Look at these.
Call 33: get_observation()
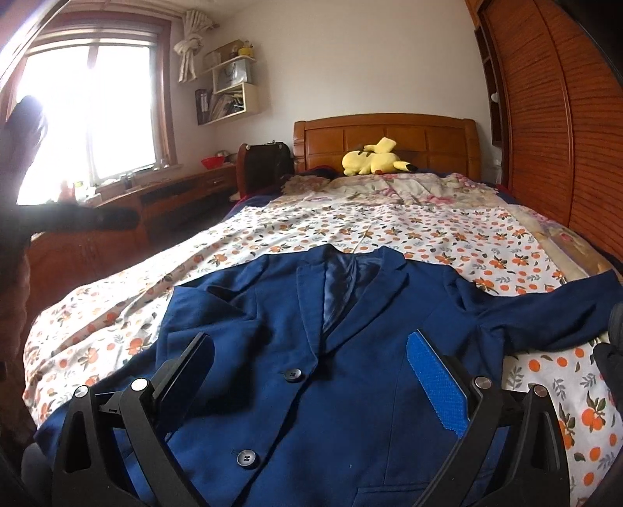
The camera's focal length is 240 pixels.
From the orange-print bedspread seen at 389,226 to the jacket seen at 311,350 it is 0.53 metres.
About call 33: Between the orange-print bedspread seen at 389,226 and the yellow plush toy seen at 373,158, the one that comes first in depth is the orange-print bedspread.
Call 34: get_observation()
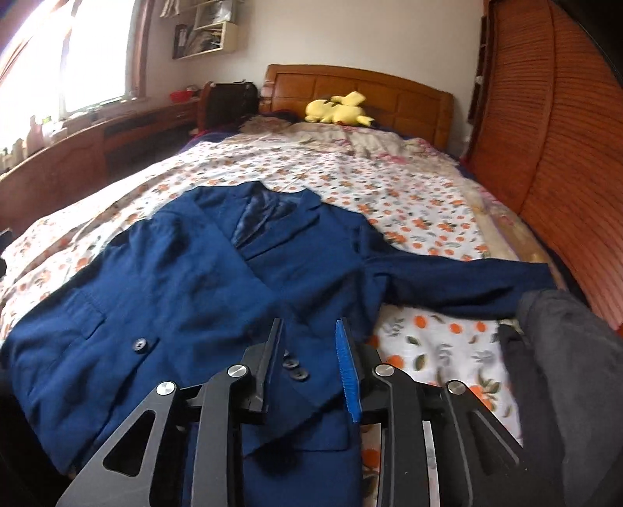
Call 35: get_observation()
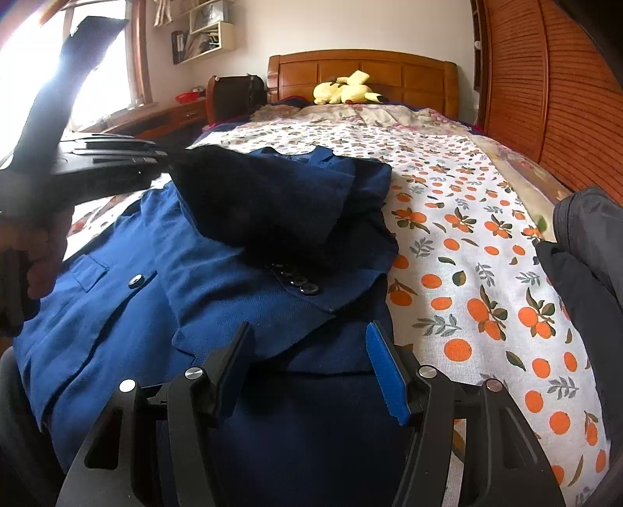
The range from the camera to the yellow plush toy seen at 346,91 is 1.28 metres.
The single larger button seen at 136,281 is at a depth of 0.19 metres.
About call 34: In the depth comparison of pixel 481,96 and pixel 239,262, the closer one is pixel 239,262.
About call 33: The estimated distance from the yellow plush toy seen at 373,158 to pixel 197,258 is 1.36 metres.
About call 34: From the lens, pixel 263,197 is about 0.53 metres away.
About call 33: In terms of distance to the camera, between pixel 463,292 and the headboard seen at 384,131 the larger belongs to the headboard seen at 384,131.
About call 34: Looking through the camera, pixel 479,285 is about 0.32 metres away.
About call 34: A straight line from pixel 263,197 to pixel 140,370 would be 0.44 metres long.
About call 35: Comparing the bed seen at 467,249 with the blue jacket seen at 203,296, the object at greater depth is the bed.
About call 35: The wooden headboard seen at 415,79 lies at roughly 1.23 metres from the camera.
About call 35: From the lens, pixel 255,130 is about 0.97 metres away.
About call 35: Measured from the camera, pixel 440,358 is 0.13 metres away.
